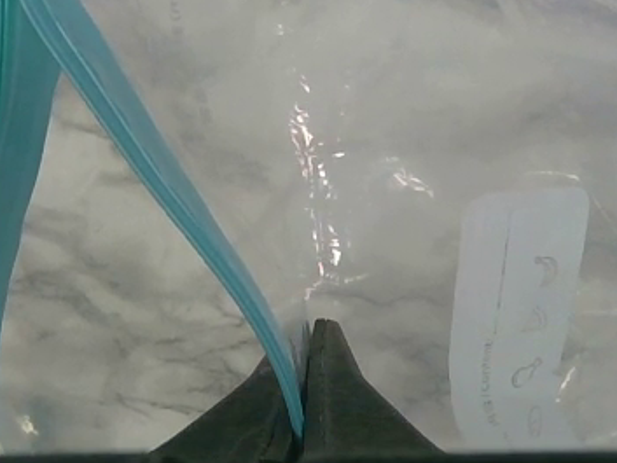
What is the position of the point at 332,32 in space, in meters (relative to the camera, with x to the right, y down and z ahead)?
(0.011, -0.085, 0.294)

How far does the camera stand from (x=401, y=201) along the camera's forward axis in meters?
0.289

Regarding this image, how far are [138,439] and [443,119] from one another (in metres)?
0.186

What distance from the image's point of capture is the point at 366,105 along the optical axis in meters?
0.292

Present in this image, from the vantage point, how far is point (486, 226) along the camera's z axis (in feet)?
0.944

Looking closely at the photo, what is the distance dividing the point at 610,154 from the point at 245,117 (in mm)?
156

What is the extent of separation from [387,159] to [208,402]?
0.415ft

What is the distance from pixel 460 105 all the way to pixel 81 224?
16.9 cm

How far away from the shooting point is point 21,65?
0.096 metres

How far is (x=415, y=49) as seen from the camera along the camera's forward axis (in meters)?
0.292

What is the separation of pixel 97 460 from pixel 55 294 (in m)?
0.278

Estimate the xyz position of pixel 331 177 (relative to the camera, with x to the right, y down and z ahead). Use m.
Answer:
(0.010, -0.023, 0.291)

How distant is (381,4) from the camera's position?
294mm

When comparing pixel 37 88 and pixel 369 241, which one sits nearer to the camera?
pixel 37 88

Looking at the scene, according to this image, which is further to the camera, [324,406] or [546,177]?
[546,177]

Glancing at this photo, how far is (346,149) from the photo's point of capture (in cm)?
29.1

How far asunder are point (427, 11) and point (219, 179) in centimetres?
11.4

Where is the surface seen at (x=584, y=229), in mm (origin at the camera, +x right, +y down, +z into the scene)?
(117, -1, 284)

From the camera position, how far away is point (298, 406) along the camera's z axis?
0.096m

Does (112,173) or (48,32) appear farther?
(112,173)

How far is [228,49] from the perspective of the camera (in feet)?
0.973
